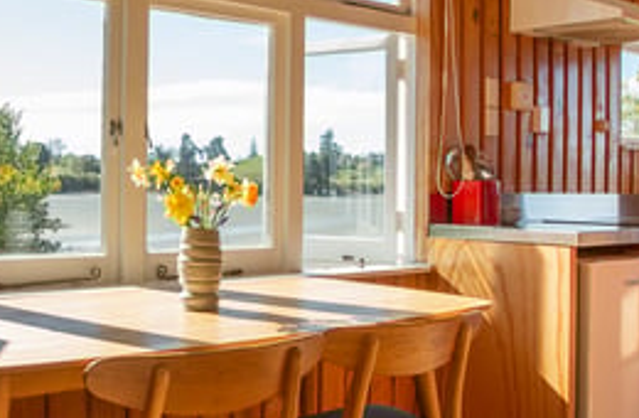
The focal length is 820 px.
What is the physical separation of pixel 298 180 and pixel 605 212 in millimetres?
1675

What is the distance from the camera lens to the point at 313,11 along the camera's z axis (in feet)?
9.81

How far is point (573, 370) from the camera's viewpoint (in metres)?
2.89

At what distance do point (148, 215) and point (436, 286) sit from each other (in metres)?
1.27

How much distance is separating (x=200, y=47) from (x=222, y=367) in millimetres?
1511

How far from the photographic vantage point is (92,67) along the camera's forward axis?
97.1 inches

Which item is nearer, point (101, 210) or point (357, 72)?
point (101, 210)

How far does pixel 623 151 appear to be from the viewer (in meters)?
4.50

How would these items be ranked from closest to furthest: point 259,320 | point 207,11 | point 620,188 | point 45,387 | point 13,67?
point 45,387
point 259,320
point 13,67
point 207,11
point 620,188

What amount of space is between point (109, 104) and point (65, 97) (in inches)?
5.8

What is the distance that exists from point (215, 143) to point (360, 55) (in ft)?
2.64

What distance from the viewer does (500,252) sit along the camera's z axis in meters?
3.07

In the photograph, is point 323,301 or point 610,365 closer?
point 323,301

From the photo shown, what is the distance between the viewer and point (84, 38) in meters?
2.45

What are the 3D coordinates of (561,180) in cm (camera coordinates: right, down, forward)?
(117, -14, 406)

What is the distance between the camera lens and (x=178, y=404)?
58.6 inches

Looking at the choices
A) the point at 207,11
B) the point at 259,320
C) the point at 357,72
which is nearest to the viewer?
the point at 259,320

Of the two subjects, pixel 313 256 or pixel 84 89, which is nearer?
pixel 84 89

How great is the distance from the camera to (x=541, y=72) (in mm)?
3896

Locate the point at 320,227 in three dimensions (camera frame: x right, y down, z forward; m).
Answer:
(0.00, 0.07, 3.14)

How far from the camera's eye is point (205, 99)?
9.03ft

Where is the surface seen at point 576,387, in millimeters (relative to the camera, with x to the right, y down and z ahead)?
(876, 607, 2911)

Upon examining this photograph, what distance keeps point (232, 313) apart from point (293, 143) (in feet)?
3.56
